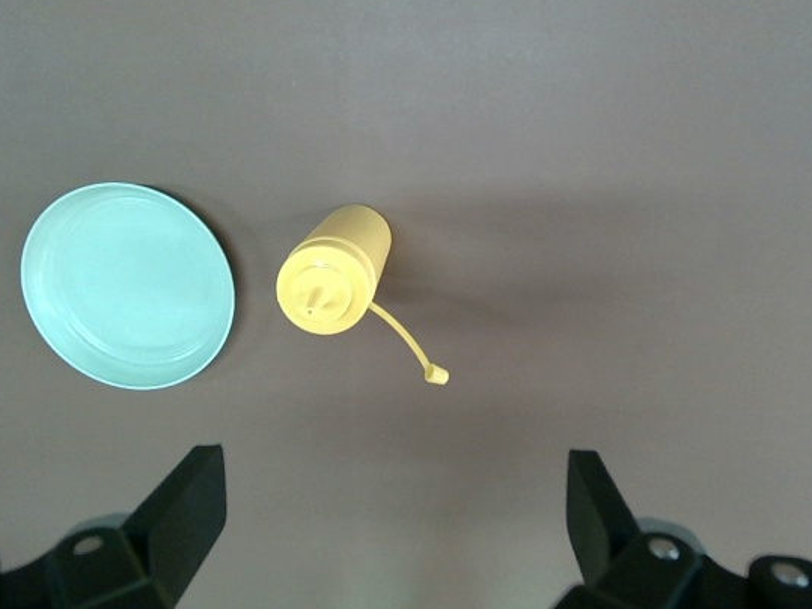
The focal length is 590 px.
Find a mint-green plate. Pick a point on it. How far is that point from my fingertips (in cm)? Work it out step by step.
Where the fingertips would meet: pixel (402, 462), depth ≈ 16.4 cm
Mint-green plate: pixel (127, 276), depth ≈ 55.2 cm
Forward = object depth - fingertip depth = 55.2 - 16.4 = 38.8 cm
Right of the fingertips ≈ -28.7 cm
Down from the fingertips ≈ -3.4 cm
Total distance = √(forward² + right² + down²) = √(38.8² + (-28.7)² + (-3.4)²) = 48.4 cm
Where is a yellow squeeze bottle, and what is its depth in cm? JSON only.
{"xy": [327, 278], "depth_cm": 37.5}
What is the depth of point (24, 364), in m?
0.58
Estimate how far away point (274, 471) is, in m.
0.60
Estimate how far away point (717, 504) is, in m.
0.60
